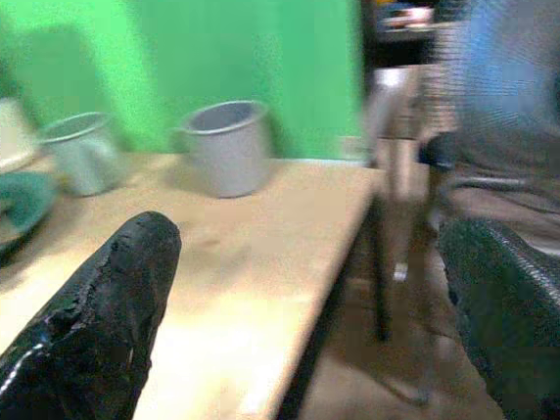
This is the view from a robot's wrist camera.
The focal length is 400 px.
The spot at pixel 18,274 is it farther from camera than the spot at pixel 243,20? Answer yes or no.
=> No.
between the spot at pixel 202,229 and the spot at pixel 99,402 which is further from camera
=> The spot at pixel 202,229.
Estimate depth: the spot at pixel 356,159. In metres, please.
=> Roughly 0.437 m.
Give me the depth of the spot at pixel 304,32. In metres, please.
=> Roughly 0.389 m.
Compute the norm of the vector from the spot at pixel 18,274 to the spot at pixel 243,20. In metres, please.
=> Roughly 0.326 m.
Can you estimate how far the spot at pixel 202,229 is from the spot at pixel 356,159? In metres, please.
=> Roughly 0.188 m.
Let me know the depth of the spot at pixel 163,284. In metres, please.
=> Roughly 0.090 m.
Measure the straight-line distance from the spot at pixel 99,402 to the spot at pixel 304,32. In metres, please.
=> Roughly 0.390 m.
